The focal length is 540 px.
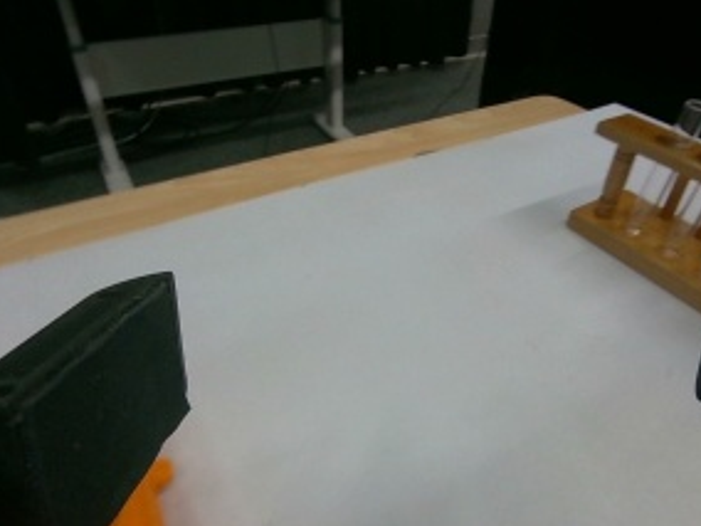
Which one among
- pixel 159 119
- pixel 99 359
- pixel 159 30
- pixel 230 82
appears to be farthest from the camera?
pixel 230 82

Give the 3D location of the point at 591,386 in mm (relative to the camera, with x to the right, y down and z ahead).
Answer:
(130, 67, 279)

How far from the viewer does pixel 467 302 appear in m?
0.333

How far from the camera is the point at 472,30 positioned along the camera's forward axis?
2.607 meters

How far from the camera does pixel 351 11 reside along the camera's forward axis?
2.211m

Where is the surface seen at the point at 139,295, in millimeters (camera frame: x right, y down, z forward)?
(-30, 5, 79)

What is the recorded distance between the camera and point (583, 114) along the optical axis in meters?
0.578

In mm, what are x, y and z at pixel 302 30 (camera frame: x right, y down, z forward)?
(-151, -746, 1755)

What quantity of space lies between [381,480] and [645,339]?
0.602 ft

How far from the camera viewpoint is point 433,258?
0.370m

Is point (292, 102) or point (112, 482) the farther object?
point (292, 102)

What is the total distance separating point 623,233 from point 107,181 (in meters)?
1.593

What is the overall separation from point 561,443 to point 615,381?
57 millimetres

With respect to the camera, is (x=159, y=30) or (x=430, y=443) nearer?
(x=430, y=443)

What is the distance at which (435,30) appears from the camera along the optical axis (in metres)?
2.469

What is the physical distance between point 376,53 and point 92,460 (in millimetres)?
2500

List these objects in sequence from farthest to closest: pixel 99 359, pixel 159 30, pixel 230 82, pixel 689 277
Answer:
pixel 230 82
pixel 159 30
pixel 689 277
pixel 99 359

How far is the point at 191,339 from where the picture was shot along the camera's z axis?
309 mm

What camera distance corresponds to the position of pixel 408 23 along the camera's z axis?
7.785ft

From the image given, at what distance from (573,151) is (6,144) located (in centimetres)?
153.8

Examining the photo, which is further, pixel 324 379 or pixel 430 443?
pixel 324 379

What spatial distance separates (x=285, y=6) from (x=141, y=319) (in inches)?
84.11

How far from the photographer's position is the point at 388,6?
7.492ft
